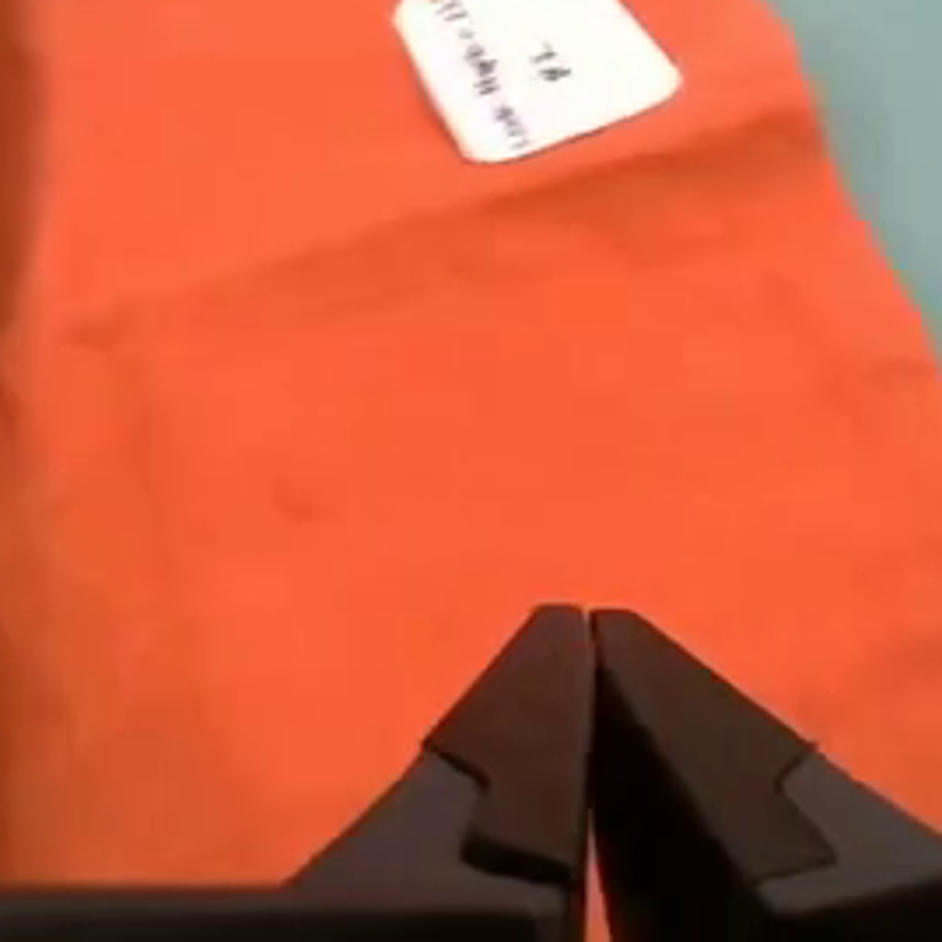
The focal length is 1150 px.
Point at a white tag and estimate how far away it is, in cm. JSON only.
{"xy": [541, 61], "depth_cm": 20.7}
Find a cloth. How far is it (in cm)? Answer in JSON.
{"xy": [393, 390], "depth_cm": 18.6}
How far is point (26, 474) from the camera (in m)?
0.182
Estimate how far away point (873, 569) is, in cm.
16.7
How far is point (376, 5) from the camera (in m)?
0.219
